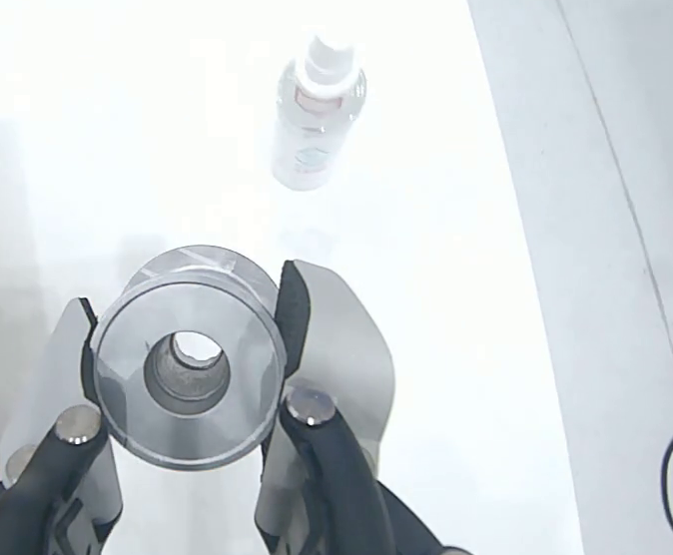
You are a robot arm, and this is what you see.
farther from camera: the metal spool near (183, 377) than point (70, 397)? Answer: yes
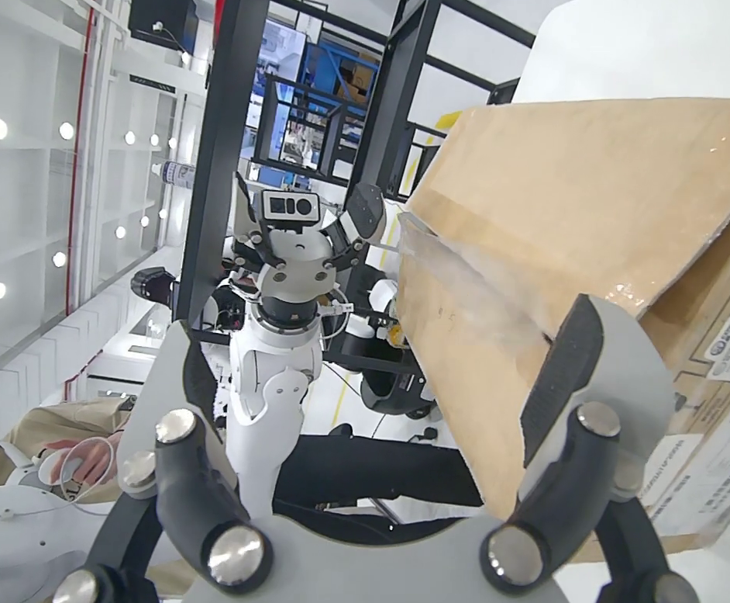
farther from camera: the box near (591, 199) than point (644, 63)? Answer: no
